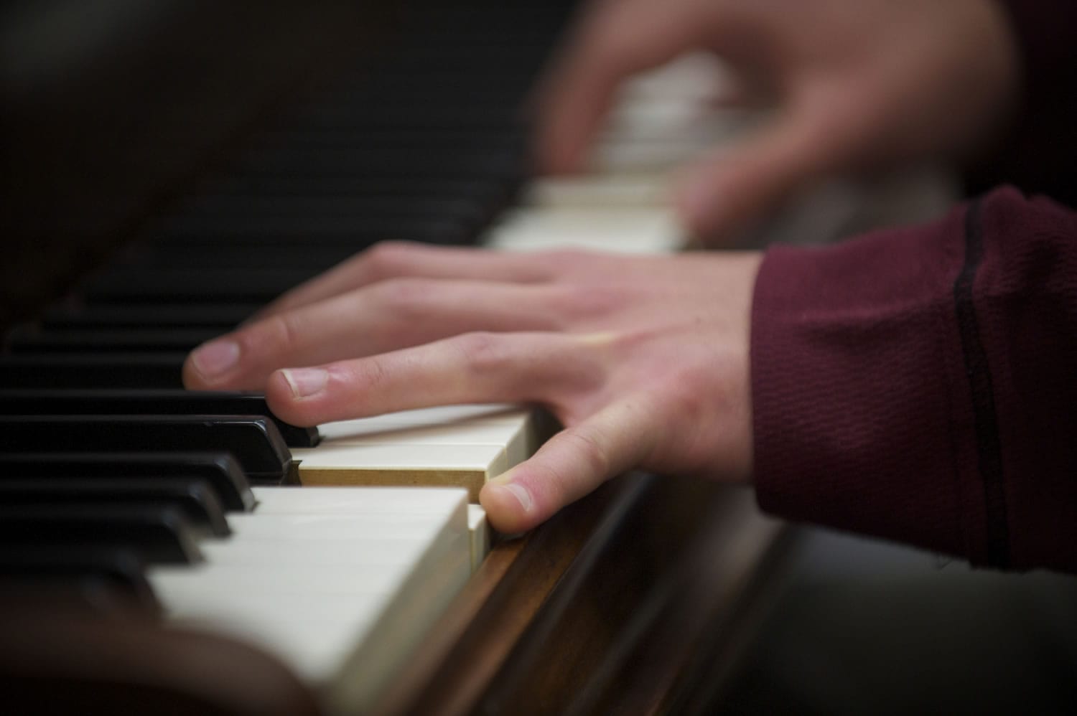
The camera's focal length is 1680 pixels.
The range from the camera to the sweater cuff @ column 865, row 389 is 546 millimetres.
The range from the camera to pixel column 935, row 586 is 746 millimetres.
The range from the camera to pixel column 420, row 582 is 451 millimetres.
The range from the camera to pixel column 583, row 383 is 556 millimetres.
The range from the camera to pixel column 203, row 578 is 444 millimetres.
